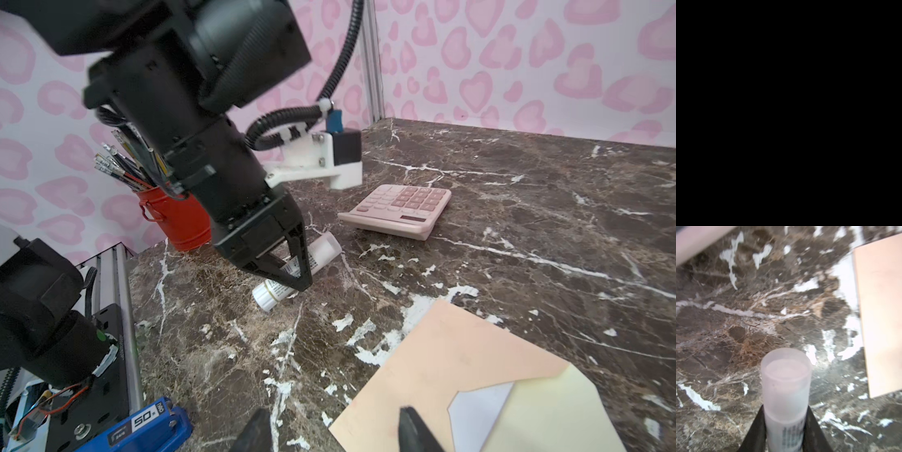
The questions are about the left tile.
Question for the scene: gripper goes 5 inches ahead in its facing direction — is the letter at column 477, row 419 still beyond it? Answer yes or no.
No

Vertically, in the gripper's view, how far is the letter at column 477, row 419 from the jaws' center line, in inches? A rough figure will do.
Down by 4 inches

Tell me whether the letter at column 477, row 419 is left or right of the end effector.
Right

